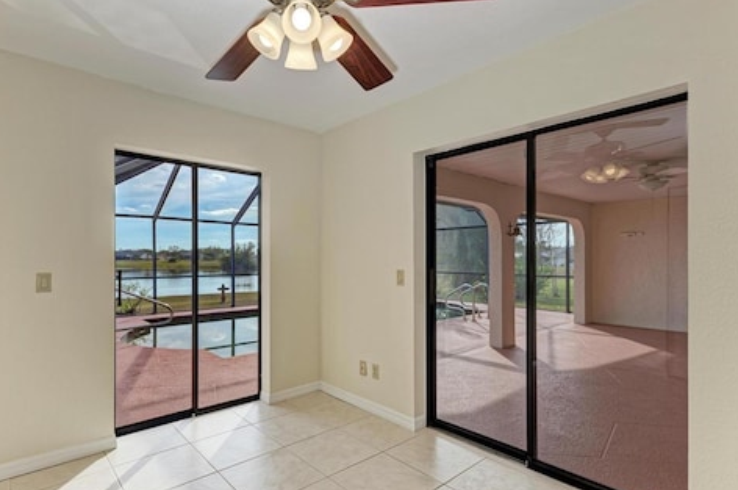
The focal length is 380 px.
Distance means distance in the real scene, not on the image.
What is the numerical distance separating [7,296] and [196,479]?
1633 millimetres

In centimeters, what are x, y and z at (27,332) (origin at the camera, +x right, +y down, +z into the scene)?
(-219, 56, 222)

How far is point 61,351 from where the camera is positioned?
7.72ft

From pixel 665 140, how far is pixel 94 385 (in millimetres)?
3827

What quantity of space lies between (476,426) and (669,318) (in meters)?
1.47

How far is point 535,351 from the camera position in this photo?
262cm

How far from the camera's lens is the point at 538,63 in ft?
8.00

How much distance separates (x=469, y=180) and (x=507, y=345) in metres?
1.28

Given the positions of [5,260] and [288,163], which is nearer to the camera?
[5,260]

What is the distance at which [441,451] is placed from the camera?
2704 millimetres

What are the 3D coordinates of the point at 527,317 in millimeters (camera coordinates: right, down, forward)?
(1035, 483, 2644)

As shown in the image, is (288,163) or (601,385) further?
(288,163)

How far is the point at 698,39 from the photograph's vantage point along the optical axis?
193cm

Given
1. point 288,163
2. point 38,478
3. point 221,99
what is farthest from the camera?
point 288,163

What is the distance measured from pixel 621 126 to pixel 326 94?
1.95 m

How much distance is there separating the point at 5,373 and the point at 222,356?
2181mm

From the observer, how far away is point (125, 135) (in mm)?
2668

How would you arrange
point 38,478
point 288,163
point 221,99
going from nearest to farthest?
point 38,478
point 221,99
point 288,163

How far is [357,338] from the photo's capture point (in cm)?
351

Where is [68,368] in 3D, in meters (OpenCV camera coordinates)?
(-2.05, 0.84, 2.38)

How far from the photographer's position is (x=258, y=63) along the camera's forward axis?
2.49 m

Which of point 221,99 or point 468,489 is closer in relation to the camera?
point 468,489

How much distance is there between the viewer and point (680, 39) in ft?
6.49
